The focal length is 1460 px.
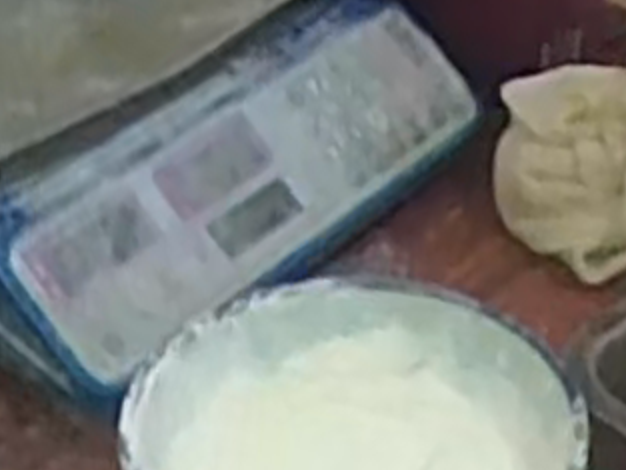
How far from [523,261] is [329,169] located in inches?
4.12

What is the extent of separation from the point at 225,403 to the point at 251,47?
0.21m

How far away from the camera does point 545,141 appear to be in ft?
2.40

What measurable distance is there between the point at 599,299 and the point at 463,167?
0.10 meters

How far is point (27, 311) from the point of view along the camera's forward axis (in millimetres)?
616

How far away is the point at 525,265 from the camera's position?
0.72 meters

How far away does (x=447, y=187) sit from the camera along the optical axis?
0.73m

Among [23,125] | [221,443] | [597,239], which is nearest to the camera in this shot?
[221,443]

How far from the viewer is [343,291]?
60.6cm

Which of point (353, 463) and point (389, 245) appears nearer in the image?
point (353, 463)

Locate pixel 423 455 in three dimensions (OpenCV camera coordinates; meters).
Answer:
(0.043, 0.087, 0.580)

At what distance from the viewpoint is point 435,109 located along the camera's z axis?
0.75m

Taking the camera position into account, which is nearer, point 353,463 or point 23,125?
point 353,463

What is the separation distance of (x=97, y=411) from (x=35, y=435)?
0.03 metres

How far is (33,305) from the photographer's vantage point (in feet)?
2.01

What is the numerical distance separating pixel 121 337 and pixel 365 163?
166mm

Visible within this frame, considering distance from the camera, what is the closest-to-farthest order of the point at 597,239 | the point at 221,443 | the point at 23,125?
the point at 221,443
the point at 23,125
the point at 597,239

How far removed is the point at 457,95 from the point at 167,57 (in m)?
0.15

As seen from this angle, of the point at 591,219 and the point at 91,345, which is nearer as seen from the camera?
the point at 91,345

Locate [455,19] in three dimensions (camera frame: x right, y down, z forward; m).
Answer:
(0.085, -0.130, 0.901)

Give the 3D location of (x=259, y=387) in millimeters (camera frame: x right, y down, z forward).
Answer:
(-22, 62, 590)

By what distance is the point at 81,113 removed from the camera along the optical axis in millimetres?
652

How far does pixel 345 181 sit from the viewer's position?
0.71 m
